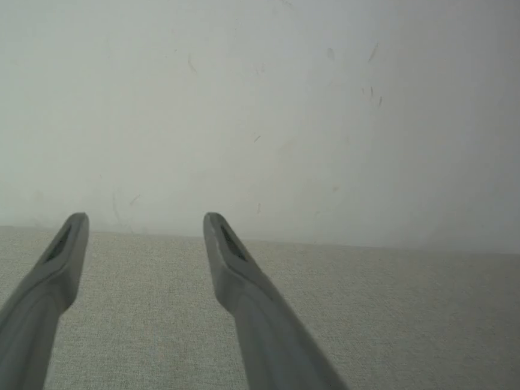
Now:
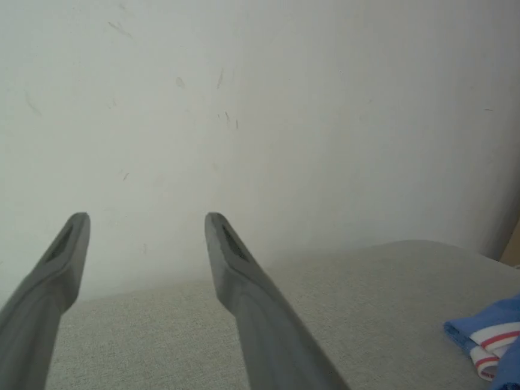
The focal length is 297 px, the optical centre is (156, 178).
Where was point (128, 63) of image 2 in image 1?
[282, 32]
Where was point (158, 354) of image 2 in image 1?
[282, 283]
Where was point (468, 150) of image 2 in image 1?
out of view
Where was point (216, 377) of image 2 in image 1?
[336, 309]
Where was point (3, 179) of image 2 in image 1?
[155, 126]
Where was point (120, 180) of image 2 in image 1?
[252, 141]
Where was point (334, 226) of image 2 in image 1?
[465, 227]
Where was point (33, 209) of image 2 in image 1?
[174, 154]
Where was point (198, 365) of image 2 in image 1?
[319, 298]
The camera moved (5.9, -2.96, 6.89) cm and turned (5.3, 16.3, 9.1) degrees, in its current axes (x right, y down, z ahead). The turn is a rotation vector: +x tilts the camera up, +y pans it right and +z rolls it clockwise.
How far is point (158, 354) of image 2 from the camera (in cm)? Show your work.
Match in image 1: (282, 283)
Lens distortion: small
With the camera's turn undone = (282, 283) rotated by (-5.3, -16.3, -9.1) degrees = (210, 291)
Shift in y = 291 - 354 = -63 px
Pixels from centre = 291 - 178 = 113 px
Depth = (focal length * move down - pixels from centre * move ahead) / shift = (297 * (-2.96) - 113 * 6.89) / (-63) = (-879.12 - 778.57) / (-63) = -1657.69 / (-63) = 26.3 cm
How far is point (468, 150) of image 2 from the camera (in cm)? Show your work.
Match in image 1: out of view, so can't triangulate
Depth by eye: about 62.0 cm
